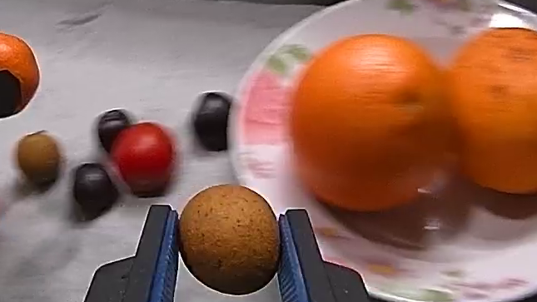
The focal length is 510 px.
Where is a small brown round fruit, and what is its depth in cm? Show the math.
Position in the image: (229, 227)
Endpoints: (228, 185), (228, 294)
Apparent size = 294 - 185 = 109 px
Physical size ≈ 2.5 cm
Distance from the camera = focal length · physical size / apparent size = 510 · 2.5 / 109 = 11.7 cm
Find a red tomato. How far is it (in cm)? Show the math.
Position in the image: (141, 151)
Endpoints: (142, 123), (142, 195)
Apparent size = 195 - 123 = 72 px
Physical size ≈ 3.4 cm
Distance from the camera = focal length · physical size / apparent size = 510 · 3.4 / 72 = 24.1 cm
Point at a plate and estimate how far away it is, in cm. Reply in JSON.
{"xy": [465, 245], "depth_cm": 17.9}
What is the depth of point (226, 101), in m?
0.25
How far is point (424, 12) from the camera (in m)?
0.26
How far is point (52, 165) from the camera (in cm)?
25.3
